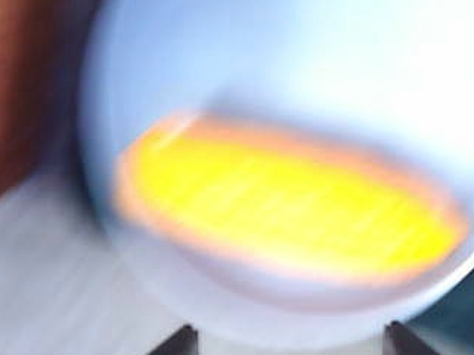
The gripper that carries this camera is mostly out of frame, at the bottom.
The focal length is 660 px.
Straight-line range from the fingertips to the corn: 4.8 inches.
Relative to the camera, the plate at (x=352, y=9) sits at a depth of 11.0 inches.
In the wrist camera image, the vertical offset of the plate from the gripper's pointing line is 1.6 inches up.
The TCP must translate sideways to align with the plate, by 1.0 inches right.
